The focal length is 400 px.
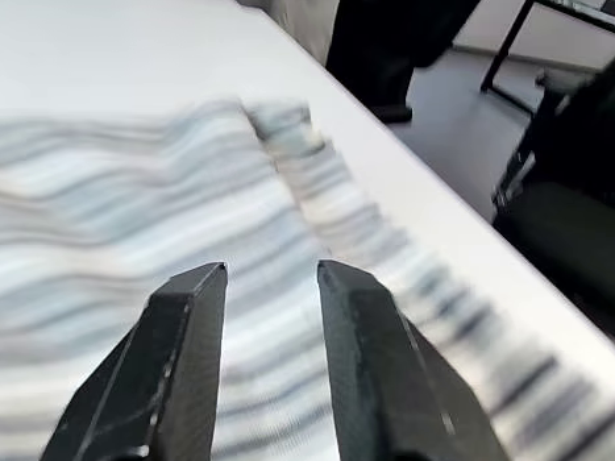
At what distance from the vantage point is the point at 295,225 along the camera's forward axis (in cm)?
18.3

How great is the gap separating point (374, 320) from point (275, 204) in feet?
0.43

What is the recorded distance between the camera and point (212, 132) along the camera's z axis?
215mm

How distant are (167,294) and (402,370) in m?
0.04

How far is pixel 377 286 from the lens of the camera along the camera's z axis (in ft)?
0.26

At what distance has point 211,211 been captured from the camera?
18.5 centimetres

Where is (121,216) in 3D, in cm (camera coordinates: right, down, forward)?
(-8.3, -0.6, 17.3)

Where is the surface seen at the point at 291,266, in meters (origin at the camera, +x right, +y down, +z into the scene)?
(-0.007, 0.016, 0.173)

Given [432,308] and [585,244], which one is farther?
[585,244]

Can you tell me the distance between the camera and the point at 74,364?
124 mm

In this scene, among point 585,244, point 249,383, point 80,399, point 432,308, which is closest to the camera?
point 80,399

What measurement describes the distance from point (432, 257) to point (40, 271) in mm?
174

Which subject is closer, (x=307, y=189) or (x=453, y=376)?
(x=453, y=376)

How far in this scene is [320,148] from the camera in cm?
25.4

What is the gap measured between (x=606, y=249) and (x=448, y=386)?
104.2 centimetres

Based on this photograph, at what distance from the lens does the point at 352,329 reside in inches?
2.65

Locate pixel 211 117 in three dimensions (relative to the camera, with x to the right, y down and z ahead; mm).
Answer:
(-54, -63, 222)

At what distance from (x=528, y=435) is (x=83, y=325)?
16.2 cm

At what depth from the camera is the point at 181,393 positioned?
0.193ft

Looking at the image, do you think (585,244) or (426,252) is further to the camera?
(585,244)

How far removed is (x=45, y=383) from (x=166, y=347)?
0.08 m

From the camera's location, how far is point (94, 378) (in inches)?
2.31

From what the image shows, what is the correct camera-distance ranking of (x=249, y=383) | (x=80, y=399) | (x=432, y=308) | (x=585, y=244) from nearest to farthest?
1. (x=80, y=399)
2. (x=249, y=383)
3. (x=432, y=308)
4. (x=585, y=244)
